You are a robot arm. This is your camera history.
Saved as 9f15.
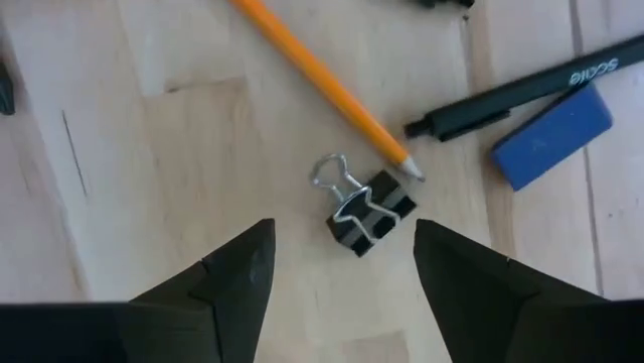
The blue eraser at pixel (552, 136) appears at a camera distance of 13cm.
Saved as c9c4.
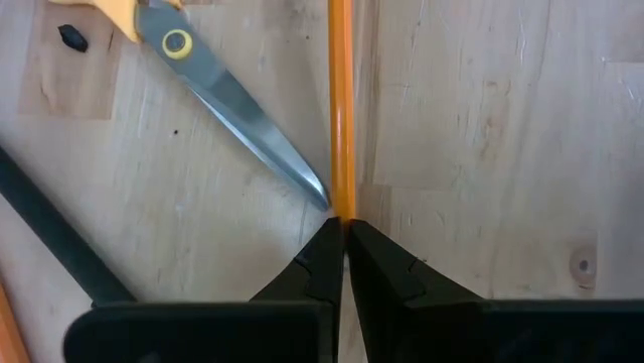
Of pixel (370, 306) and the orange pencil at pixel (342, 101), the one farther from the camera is the orange pencil at pixel (342, 101).
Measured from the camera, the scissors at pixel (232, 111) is 12cm away.
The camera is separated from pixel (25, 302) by 12cm.
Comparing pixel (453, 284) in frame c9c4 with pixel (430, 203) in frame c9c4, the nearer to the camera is pixel (453, 284) in frame c9c4.
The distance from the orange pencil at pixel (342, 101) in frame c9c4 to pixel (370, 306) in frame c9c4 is 6cm.
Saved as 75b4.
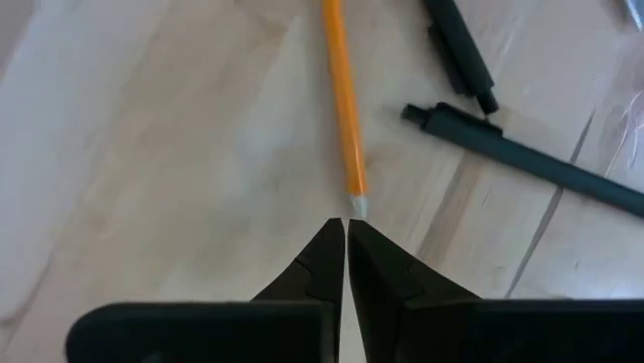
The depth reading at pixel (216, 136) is 13cm.
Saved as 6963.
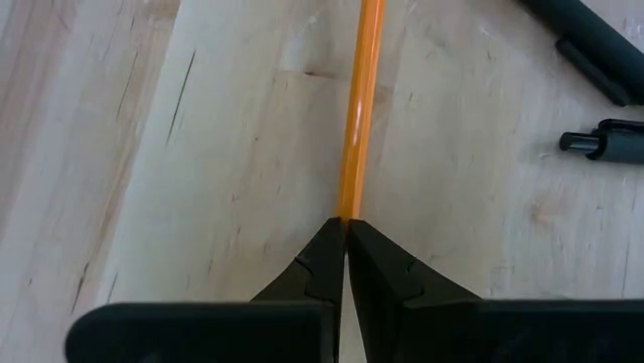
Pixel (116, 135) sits 12cm from the camera.
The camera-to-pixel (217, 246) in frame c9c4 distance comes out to 12cm.
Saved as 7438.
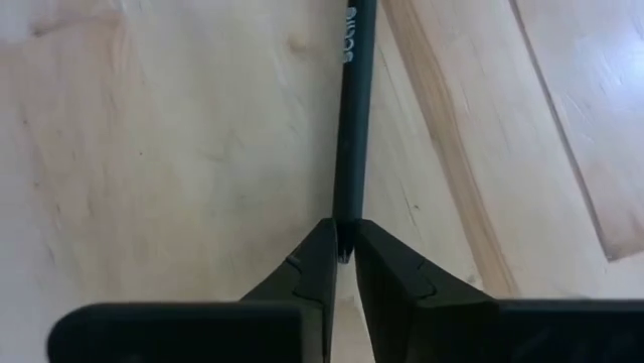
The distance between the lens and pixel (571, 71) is 11cm.
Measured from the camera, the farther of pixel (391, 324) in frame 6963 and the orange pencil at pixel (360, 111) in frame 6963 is the orange pencil at pixel (360, 111) in frame 6963.
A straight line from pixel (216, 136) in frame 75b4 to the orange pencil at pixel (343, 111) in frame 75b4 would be 5cm long.
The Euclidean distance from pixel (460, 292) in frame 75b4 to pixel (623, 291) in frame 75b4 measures 14cm.
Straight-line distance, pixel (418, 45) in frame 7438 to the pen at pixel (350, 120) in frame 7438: 4cm.
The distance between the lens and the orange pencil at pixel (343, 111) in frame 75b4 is 13cm.
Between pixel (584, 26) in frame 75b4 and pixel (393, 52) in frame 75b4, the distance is 8cm.
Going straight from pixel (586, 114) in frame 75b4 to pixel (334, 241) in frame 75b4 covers 13cm.
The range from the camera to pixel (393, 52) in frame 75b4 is 13cm.
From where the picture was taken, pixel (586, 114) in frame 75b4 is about 14cm away.
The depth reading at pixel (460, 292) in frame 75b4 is 6cm.
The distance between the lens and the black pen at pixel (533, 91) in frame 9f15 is 13cm.
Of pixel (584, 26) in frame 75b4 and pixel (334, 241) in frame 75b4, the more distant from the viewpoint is pixel (584, 26) in frame 75b4.
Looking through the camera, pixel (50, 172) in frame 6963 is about 12cm away.
